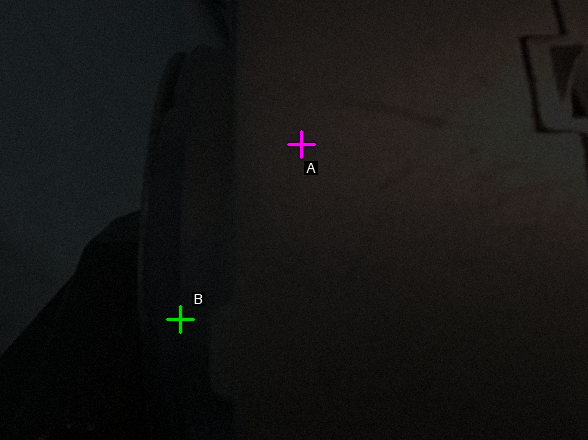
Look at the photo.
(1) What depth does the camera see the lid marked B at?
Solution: about 2.7 in
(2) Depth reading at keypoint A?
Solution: about 2.4 in
